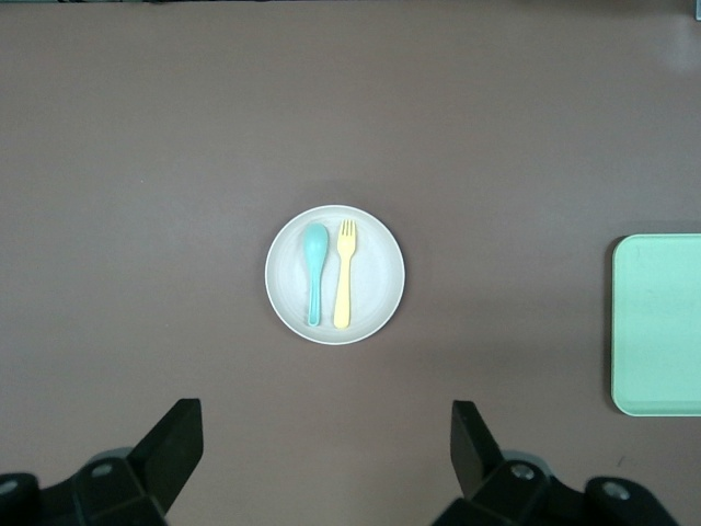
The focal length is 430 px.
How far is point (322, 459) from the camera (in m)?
0.626
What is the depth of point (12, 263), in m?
0.625
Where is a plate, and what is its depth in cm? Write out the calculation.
Location: (378, 262)
Edge pixels: (265, 275), (404, 275)
Span in pixels = 404 - 265 = 139 px
Physical span ≈ 20.0 cm
Distance from the camera = focal length × physical span / span in pixels = 430 × 20.0 / 139 = 61.9 cm
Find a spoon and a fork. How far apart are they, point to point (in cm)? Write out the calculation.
Spoon: at (314, 235), depth ≈ 60.2 cm
Fork: at (346, 235), depth ≈ 60.7 cm
Difference across the image ≈ 4.5 cm
Depth difference = 60.7 - 60.2 = 0.5 cm
Total distance = √(difference across the image² + depth difference²) = √(4.5² + 0.5²) = 4.5 cm
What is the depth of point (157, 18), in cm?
61.4
